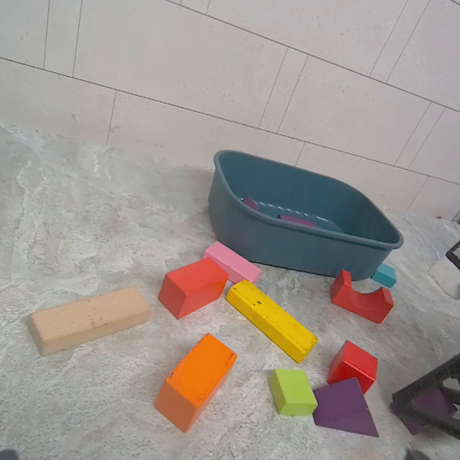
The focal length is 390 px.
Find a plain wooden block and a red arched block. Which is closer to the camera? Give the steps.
Plain wooden block: at (71, 323), depth ~ 29.4 cm
Red arched block: at (372, 304), depth ~ 47.3 cm
Compare the depths: 29.4 < 47.3
Closer: plain wooden block
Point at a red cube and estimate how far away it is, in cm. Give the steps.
Location: (352, 364)
Edges: (333, 360), (376, 372)
Apparent size = sqrt((376 - 333)**2 + (372 - 360)**2) = 45 px
Actual size ~ 3.9 cm
Distance from the camera = focal length * actual size / apparent size = 390 * 3.9 / 45 = 33.8 cm
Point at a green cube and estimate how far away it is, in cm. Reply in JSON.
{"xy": [291, 389], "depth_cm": 31.9}
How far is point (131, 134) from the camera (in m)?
0.639
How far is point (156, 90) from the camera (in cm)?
61.2
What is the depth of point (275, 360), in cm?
36.2
